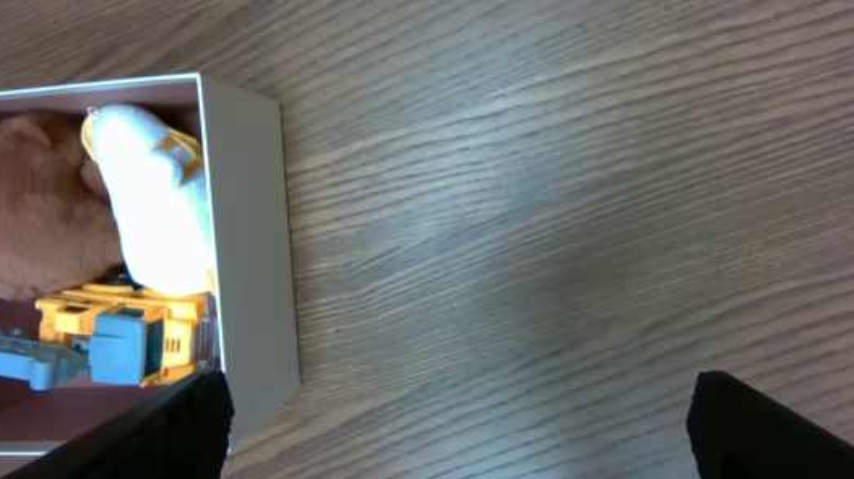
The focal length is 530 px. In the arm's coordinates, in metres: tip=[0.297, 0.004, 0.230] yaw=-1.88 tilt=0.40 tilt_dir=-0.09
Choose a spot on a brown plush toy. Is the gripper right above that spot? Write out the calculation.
Brown plush toy: pixel (28, 228)
Spot straight below the gripper: (488, 248)
Error right in the image ≈ -0.253 m
Error up in the image ≈ 0.016 m
Image right, in the arm's axes = (cos(yaw), sin(yaw)) = (cos(-1.88), sin(-1.88)) = (-0.304, -0.953)
Image up, in the arm's axes = (-sin(yaw), cos(yaw)) = (0.953, -0.304)
Move = error right · image right + error up · image up = -0.253 · (-0.304, -0.953) + 0.016 · (0.953, -0.304) = (0.092, 0.236) m
Goal = tip + move = (0.297, 0.004) + (0.092, 0.236) = (0.389, 0.240) m
Length of the move = √(0.092² + 0.236²) = 0.253 m
Lined up (within 0.02 m)? 0.253 ≥ 0.02, so no
